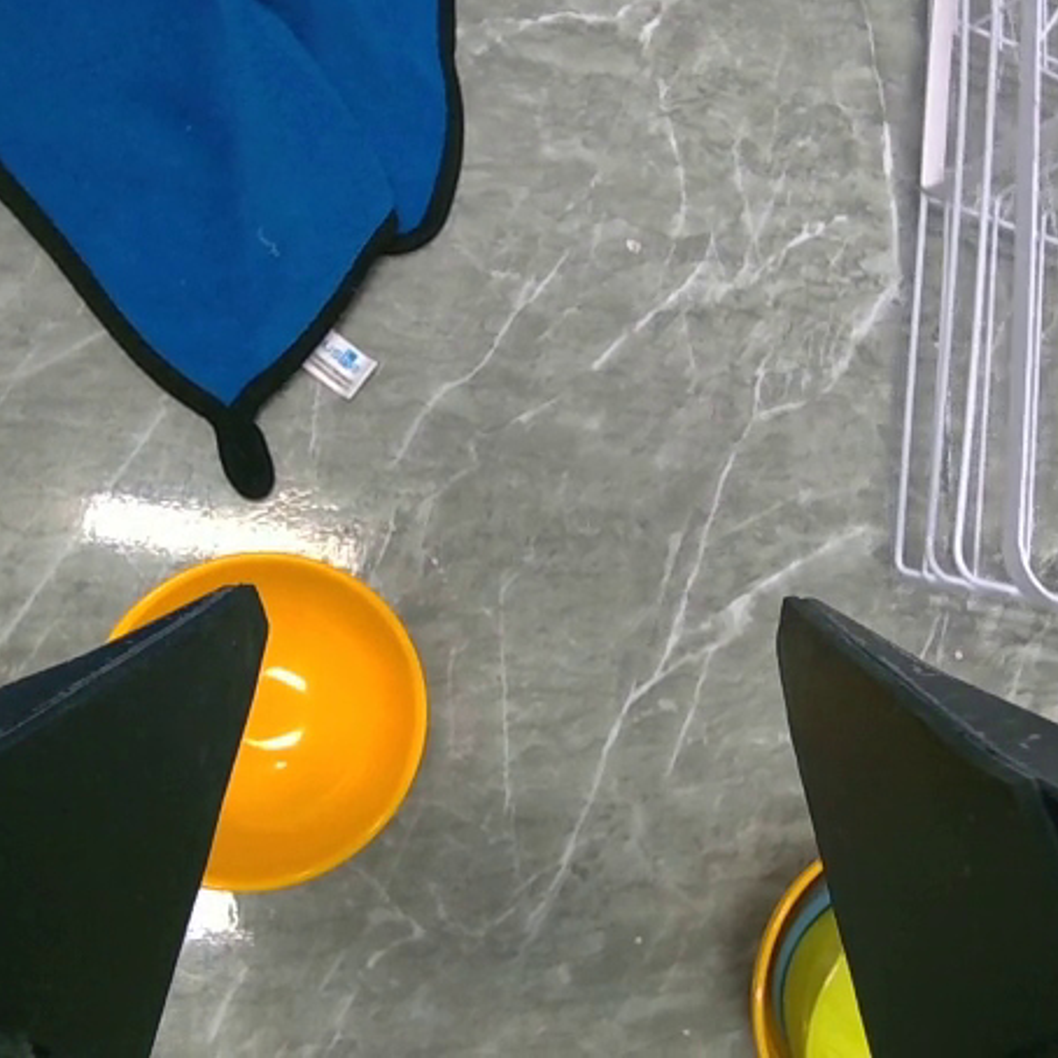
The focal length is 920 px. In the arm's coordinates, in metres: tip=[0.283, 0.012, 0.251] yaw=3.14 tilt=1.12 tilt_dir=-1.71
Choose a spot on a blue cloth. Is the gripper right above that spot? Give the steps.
Blue cloth: pixel (217, 120)
Going straight down, the gripper lands at: (393, 660)
Error right in the image ~ -0.081 m
Error up in the image ~ 0.224 m
Image right, in the arm's axes = (cos(yaw), sin(yaw)) = (cos(3.14), sin(3.14)) = (-1.000, 0.002)
Image up, in the arm's axes = (-sin(yaw), cos(yaw)) = (-0.002, -1.000)
Move = error right * image right + error up * image up = -0.081 * (-1.000, 0.002) + 0.224 * (-0.002, -1.000) = (0.081, -0.224) m
Goal = tip + move = (0.283, 0.012) + (0.081, -0.224) = (0.364, -0.212) m
Length of the move = sqrt(0.081**2 + (-0.224)**2) = 0.238 m
Lined up (within 0.02 m)? 0.238 >= 0.02, so no
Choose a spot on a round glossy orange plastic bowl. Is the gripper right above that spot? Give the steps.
Round glossy orange plastic bowl: pixel (336, 725)
Going straight down, the gripper lands at: (393, 660)
Error right in the image ~ -0.017 m
Error up in the image ~ -0.023 m
Image right, in the arm's axes = (cos(yaw), sin(yaw)) = (cos(3.14), sin(3.14)) = (-1.000, 0.002)
Image up, in the arm's axes = (-sin(yaw), cos(yaw)) = (-0.002, -1.000)
Move = error right * image right + error up * image up = -0.017 * (-1.000, 0.002) + (-0.023) * (-0.002, -1.000) = (0.017, 0.023) m
Goal = tip + move = (0.283, 0.012) + (0.017, 0.023) = (0.300, 0.035) m
Length of the move = sqrt(0.017**2 + 0.023**2) = 0.029 m
Lined up (within 0.02 m)? 0.029 >= 0.02, so no
